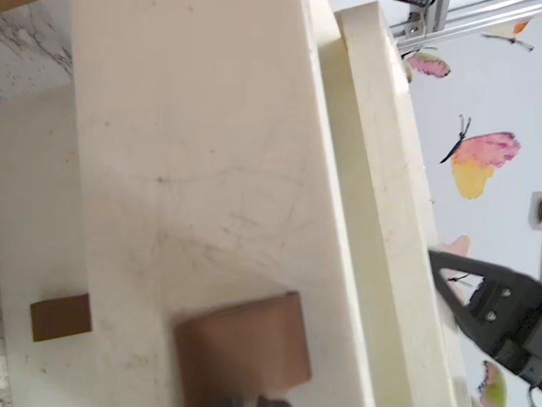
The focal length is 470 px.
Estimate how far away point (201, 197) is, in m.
0.119
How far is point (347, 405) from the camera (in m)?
0.106
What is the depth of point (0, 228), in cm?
29.3
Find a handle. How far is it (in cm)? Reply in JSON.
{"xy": [243, 353], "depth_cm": 9.4}
